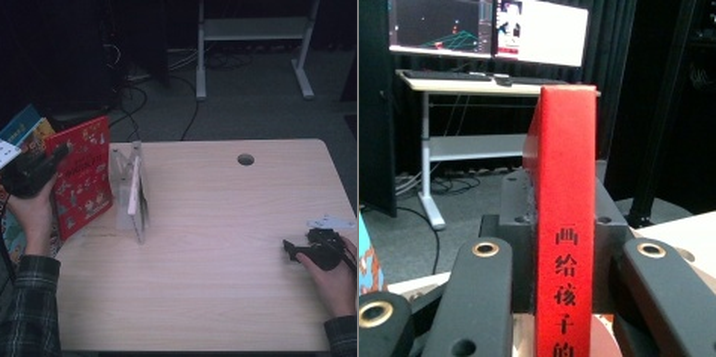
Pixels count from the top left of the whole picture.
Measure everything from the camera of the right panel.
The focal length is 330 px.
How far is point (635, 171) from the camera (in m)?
1.787
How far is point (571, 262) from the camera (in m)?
0.072
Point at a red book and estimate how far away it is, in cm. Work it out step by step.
Pixel: (567, 214)
Edge pixels: (536, 220), (594, 220)
Size in pixels = 594 - 536 = 58 px
Physical size: about 1.3 cm
Depth = focal length * physical size / size in pixels = 330 * 1.3 / 58 = 7.4 cm
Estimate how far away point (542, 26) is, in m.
1.914
